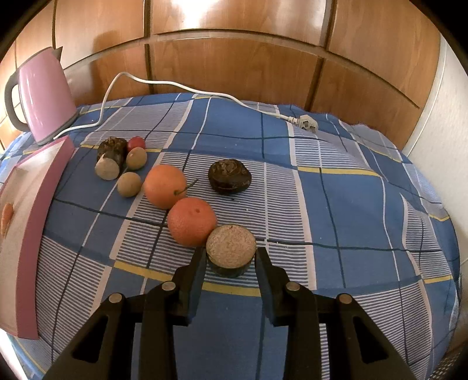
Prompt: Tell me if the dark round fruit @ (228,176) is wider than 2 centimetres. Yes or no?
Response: yes

